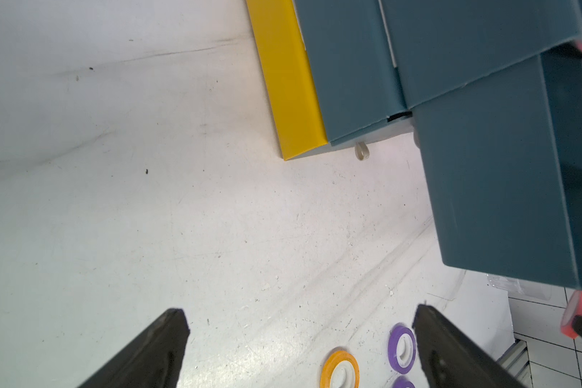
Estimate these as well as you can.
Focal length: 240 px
lateral and vertical TCP move to the yellow strip located at (296, 112) = right by 0.6 centimeters / up by 3.6 centimeters
remaining gripper advance to the yellow strip located at (296, 112) = 17.3 centimeters
